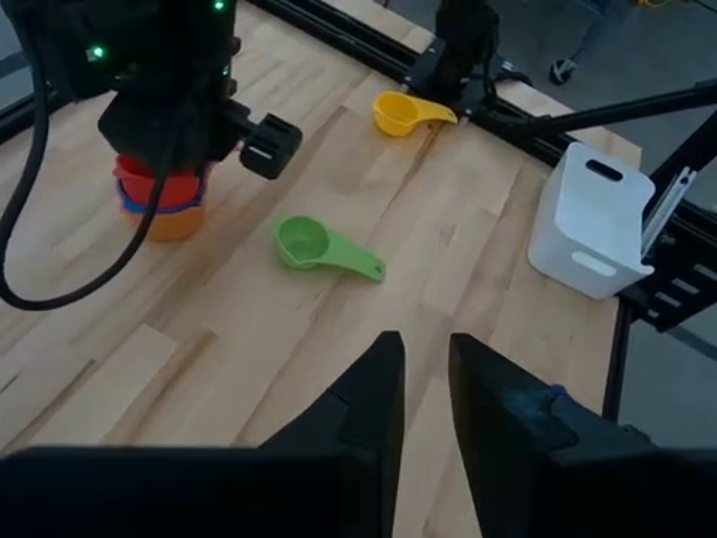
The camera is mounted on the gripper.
1. Do you think pixel (217,62) or pixel (218,266) is closer to the camera?
Pixel (217,62).
2. Does pixel (701,435) lie beyond 4000 mm of the camera? (Y/N)
N.
3. Straight-line distance, pixel (97,218) to pixel (78,283)?
About 79 mm.
4. Which is the closer of the two, pixel (445,81) or pixel (78,283)?
Pixel (78,283).
5. Depth estimate for pixel (97,218), please.
About 522 mm.
6. camera to pixel (342,126) distance pls
About 689 mm.
